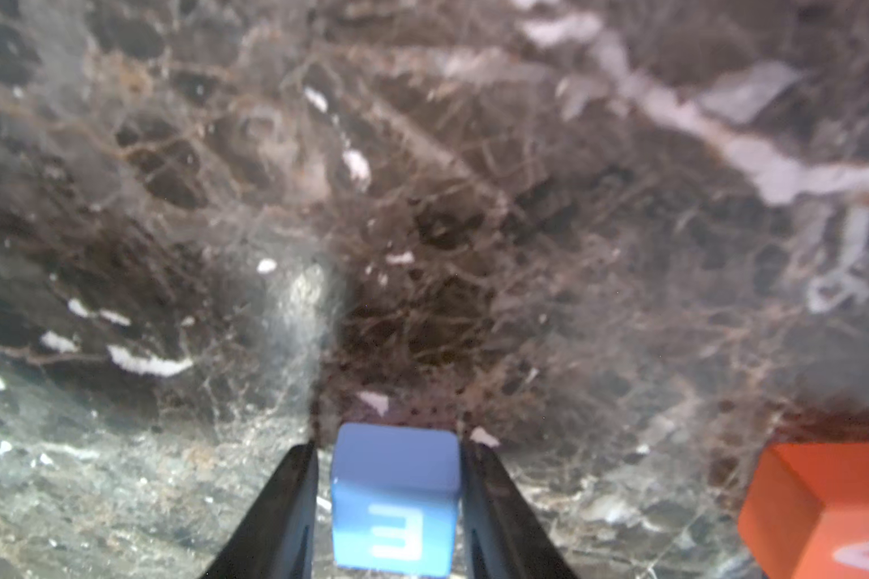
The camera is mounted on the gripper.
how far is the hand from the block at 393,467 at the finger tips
approximately 12 mm
